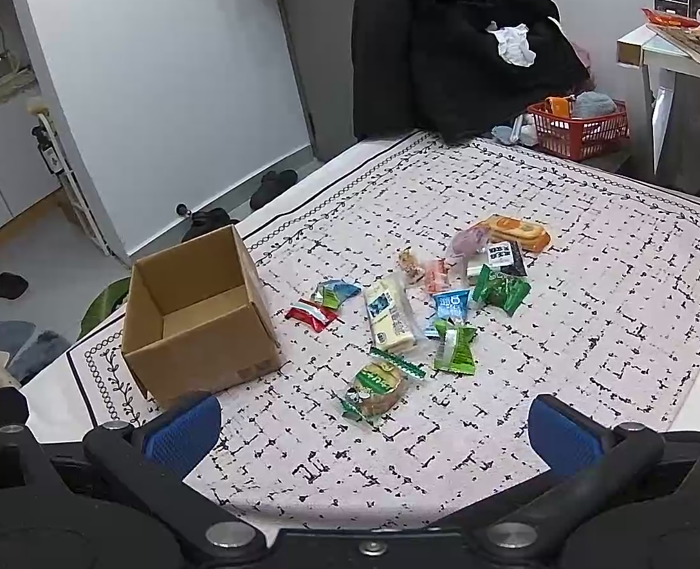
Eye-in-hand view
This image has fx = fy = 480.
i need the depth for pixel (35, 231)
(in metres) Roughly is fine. It's roughly 2.07 m from the lens.
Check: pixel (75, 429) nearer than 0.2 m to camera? no
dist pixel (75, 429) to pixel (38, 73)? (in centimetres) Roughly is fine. Best guess: 128 cm.
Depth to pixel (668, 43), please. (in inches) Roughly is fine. Maybe 21 in.
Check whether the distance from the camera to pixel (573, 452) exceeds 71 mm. yes
